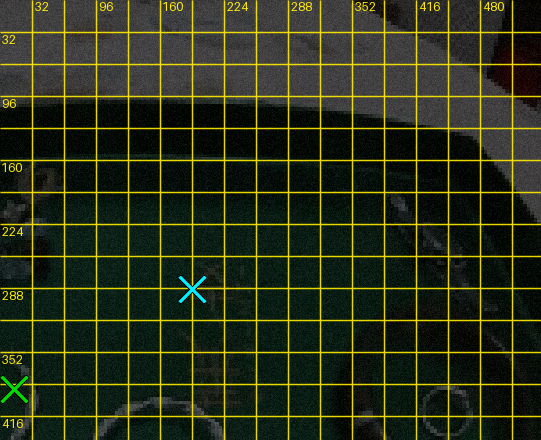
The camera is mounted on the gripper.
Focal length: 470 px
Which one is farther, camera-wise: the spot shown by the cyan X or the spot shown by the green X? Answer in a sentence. Of the two, the spot shown by the cyan X and the spot shown by the green X, the farther is the spot shown by the cyan X.
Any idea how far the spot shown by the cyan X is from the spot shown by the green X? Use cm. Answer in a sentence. The spot shown by the green X lies at a distance from the spot shown by the cyan X of about 7.2 cm.
